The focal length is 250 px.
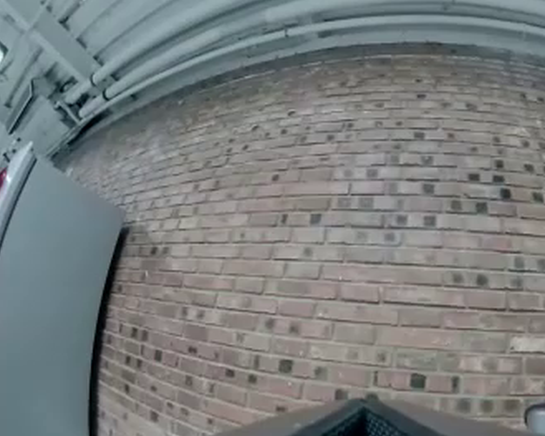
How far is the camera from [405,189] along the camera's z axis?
74.1 cm

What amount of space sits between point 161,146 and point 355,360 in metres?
1.540

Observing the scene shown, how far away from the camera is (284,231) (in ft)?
2.846

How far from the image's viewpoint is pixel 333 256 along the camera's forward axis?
0.743 meters

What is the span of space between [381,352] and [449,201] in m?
0.514

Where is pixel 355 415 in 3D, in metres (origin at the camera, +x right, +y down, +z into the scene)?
(0.028, 0.077, 0.075)

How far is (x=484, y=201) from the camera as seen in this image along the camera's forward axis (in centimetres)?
60.2

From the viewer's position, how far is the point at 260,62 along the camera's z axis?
5.182 ft

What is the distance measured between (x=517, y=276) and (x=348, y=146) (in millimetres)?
733

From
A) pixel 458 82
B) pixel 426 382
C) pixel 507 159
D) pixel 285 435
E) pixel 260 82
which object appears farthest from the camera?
pixel 260 82

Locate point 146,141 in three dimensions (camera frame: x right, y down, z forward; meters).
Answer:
(-0.827, -0.508, 1.702)

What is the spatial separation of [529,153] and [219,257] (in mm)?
1198

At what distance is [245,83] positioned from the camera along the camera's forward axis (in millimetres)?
1494

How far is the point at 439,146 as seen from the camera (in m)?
0.763

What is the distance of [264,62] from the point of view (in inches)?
61.42

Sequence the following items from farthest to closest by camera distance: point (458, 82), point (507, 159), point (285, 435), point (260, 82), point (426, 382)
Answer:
point (260, 82) → point (458, 82) → point (507, 159) → point (426, 382) → point (285, 435)

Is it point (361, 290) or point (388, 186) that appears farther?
point (388, 186)

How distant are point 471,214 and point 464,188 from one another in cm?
10.1

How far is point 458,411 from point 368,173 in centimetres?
79.6

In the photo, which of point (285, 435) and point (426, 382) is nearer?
point (285, 435)

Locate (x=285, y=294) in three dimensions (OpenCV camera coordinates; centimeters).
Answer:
(3.4, 23.2, 75.7)

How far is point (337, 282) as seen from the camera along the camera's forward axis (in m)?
0.698
